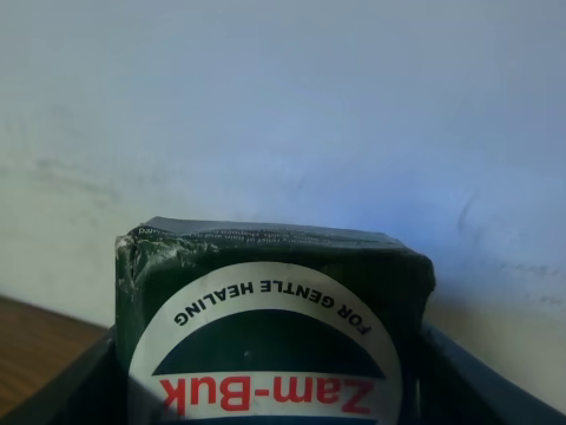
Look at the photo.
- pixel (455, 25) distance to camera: 115 mm
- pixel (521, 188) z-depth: 141 mm
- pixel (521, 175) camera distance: 138 mm
